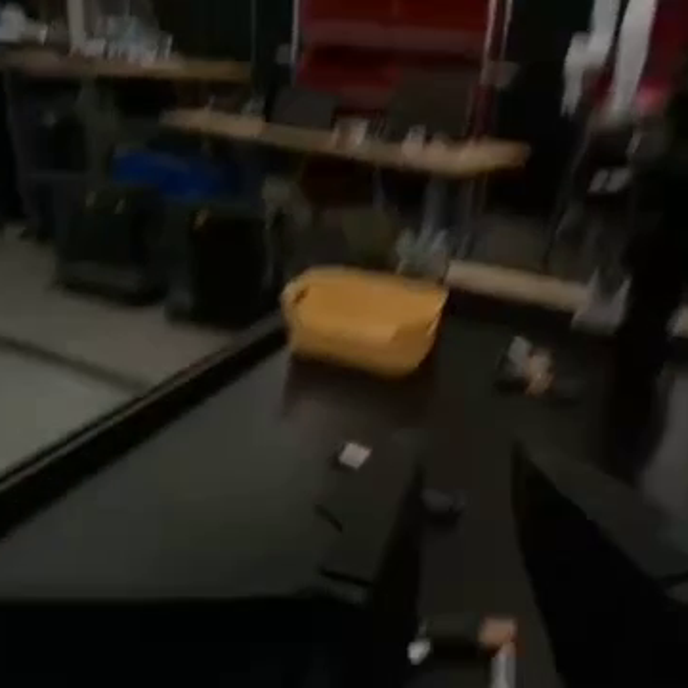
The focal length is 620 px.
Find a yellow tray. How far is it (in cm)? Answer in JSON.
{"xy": [362, 314], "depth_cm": 68.3}
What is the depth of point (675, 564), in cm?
6.1
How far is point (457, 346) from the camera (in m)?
0.678
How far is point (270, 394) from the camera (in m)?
0.552
